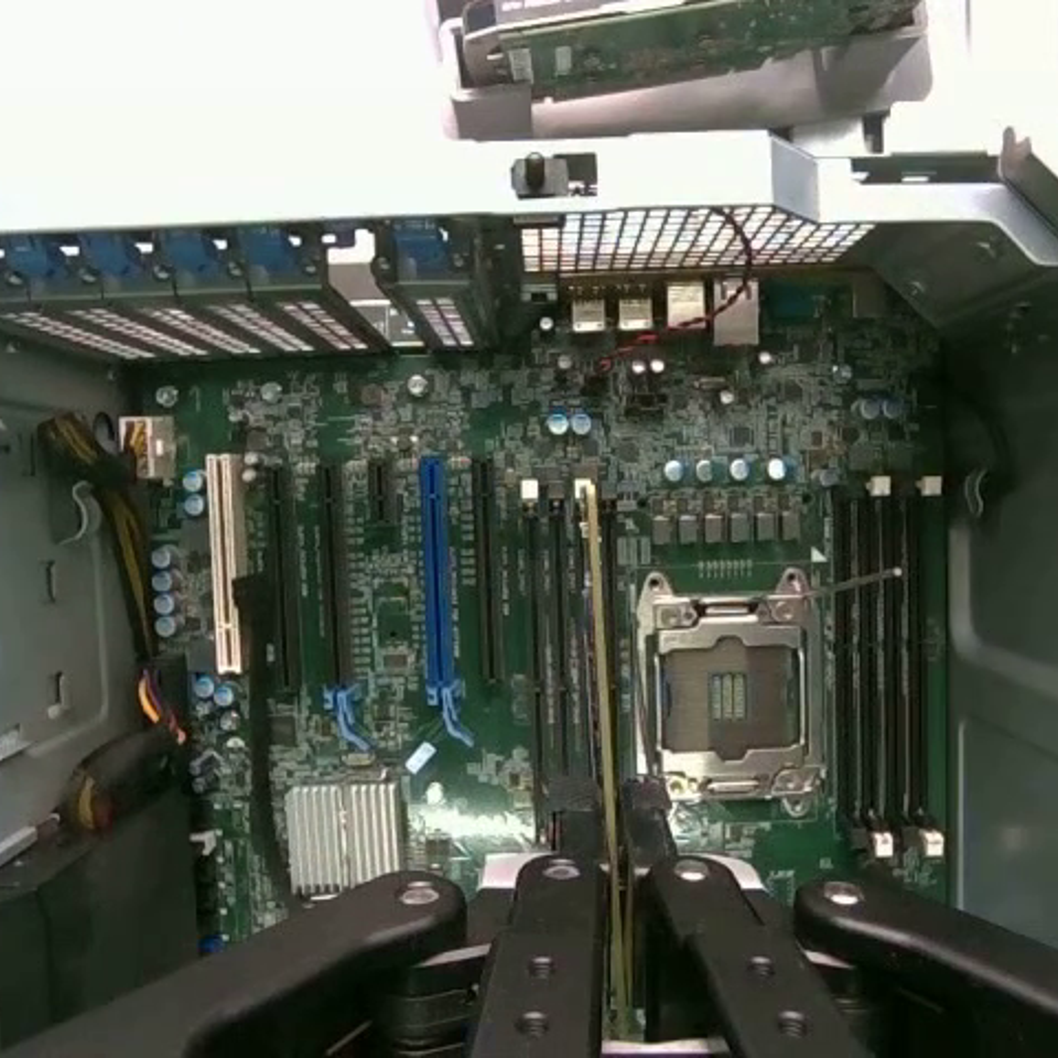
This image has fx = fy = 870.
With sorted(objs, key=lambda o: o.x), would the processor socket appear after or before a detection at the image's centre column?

after

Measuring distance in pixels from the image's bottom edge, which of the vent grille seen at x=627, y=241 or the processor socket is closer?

the processor socket

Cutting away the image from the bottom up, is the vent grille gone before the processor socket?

no

